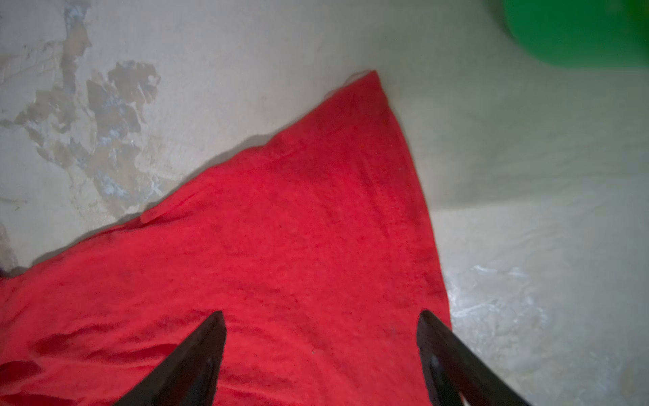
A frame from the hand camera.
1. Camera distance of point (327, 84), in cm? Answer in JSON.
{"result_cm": 12.3}
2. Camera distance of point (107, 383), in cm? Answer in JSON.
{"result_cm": 21.5}
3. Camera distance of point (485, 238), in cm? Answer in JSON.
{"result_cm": 12.6}
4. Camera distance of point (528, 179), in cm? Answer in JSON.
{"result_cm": 11.5}
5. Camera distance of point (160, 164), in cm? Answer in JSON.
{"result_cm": 15.6}
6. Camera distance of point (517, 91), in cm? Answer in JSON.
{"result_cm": 10.6}
